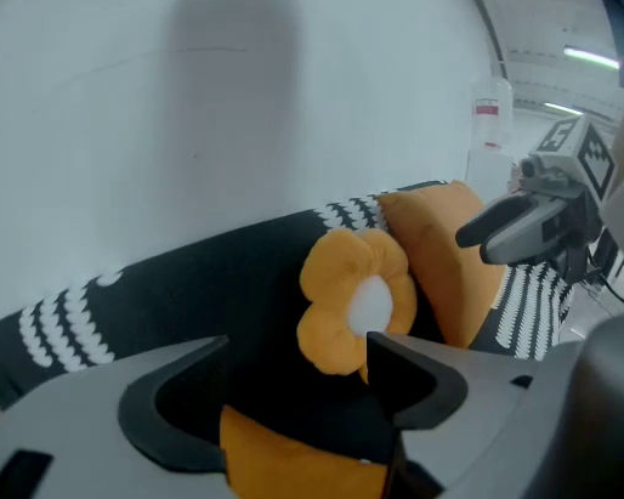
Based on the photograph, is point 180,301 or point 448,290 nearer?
point 180,301

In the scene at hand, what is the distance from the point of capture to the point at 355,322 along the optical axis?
283 mm

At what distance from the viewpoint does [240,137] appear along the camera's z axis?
0.230 metres

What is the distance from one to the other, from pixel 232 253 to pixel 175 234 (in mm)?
90

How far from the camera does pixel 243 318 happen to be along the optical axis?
25.7 cm

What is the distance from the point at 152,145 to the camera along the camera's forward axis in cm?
16.4

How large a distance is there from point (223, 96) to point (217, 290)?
0.276 metres

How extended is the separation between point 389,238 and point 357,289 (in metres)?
0.122

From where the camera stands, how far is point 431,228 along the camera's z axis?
0.332 m

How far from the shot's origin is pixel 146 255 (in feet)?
0.670

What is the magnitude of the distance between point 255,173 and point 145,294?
0.782 feet

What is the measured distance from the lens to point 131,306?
0.562 ft

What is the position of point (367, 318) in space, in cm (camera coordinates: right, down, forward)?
(9.3, 11.6, 29.2)

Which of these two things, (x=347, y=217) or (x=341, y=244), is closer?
(x=341, y=244)

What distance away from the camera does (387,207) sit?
392mm

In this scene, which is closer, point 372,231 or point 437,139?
point 372,231

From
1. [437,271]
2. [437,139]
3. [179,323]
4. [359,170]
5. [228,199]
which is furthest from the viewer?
[437,139]

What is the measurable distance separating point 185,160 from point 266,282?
0.210 m

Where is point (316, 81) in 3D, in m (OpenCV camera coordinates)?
(0.012, -0.297, 0.257)

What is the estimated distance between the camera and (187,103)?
16.9 centimetres

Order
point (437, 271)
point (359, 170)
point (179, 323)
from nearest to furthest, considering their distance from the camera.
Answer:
point (179, 323), point (437, 271), point (359, 170)

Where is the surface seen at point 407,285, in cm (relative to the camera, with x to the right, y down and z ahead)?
(19.3, 7.4, 34.8)

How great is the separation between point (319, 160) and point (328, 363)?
35.2 cm
